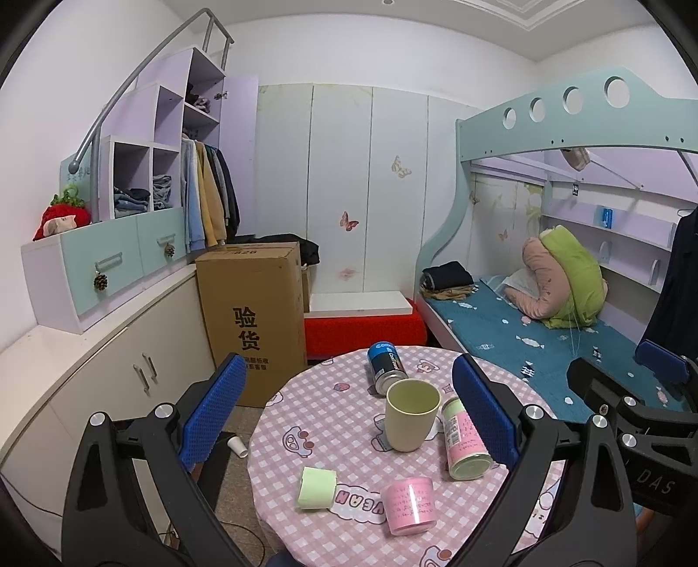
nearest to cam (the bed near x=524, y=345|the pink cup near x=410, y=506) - the pink cup
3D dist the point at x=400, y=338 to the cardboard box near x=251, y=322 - 36 inches
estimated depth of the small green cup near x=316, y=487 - 10 inches
